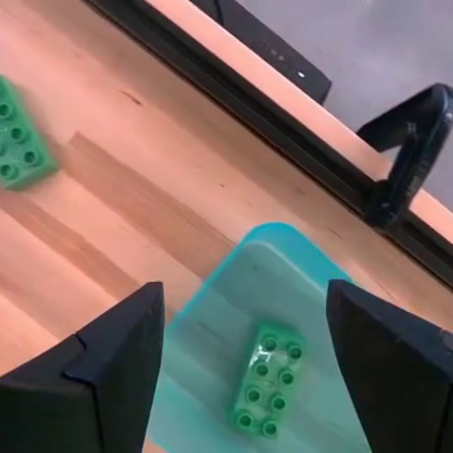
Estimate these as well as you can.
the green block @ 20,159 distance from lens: 246 millimetres
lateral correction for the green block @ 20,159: left
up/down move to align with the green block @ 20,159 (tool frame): 8 millimetres up
